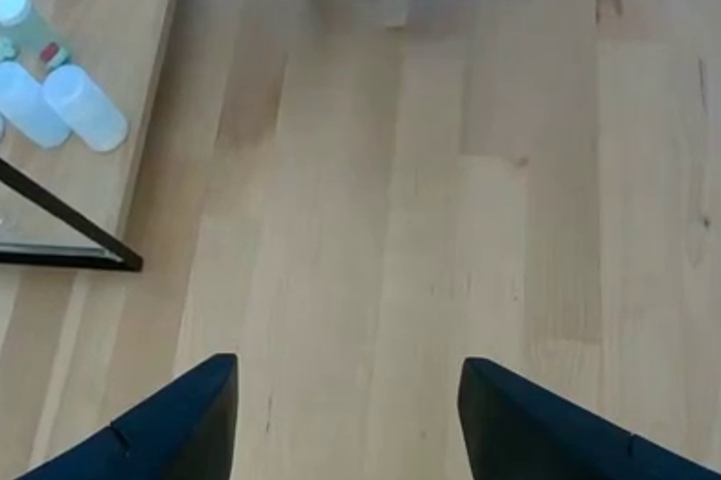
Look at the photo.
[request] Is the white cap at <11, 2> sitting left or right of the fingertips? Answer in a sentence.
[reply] Relative to my fingers, the white cap at <11, 2> is on my left.
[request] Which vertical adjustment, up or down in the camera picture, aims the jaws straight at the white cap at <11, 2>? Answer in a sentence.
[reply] For pointing at the white cap at <11, 2>, the required shift in the wrist image is up.
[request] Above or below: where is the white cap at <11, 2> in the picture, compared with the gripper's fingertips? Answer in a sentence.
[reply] In the picture, the white cap at <11, 2> is above the gripper's fingertips.
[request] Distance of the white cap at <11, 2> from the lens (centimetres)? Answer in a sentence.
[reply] The range from the camera to the white cap at <11, 2> is 41.7 cm.
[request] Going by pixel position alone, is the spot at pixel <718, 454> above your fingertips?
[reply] No.
